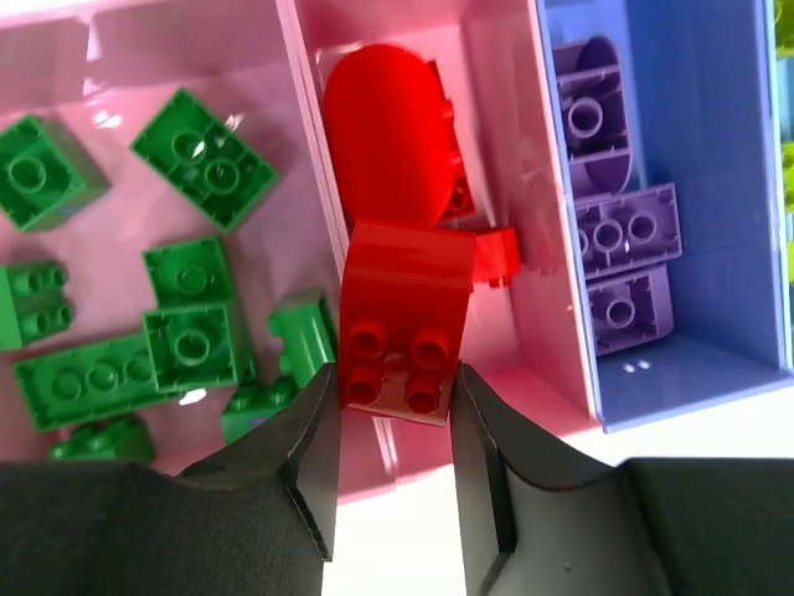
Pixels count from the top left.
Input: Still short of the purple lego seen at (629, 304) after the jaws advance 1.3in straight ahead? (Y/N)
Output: Y
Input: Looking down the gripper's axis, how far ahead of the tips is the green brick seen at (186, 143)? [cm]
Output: That'd be 8.8cm.
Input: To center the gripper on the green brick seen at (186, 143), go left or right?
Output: Left, that's it.
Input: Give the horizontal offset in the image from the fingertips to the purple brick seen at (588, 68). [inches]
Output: 3.0in right or so.
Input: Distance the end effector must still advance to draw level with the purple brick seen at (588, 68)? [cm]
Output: The purple brick seen at (588, 68) is 11.2cm ahead.
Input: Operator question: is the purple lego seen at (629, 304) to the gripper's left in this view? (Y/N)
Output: N
